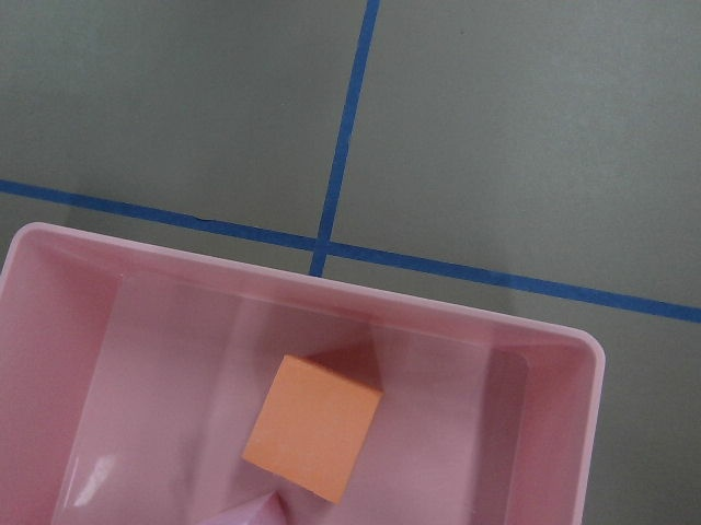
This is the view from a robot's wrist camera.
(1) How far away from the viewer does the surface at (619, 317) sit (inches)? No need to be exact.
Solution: 14
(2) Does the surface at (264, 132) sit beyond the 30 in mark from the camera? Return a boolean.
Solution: False
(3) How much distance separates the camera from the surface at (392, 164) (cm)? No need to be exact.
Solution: 38
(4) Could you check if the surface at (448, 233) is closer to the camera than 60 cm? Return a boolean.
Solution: True
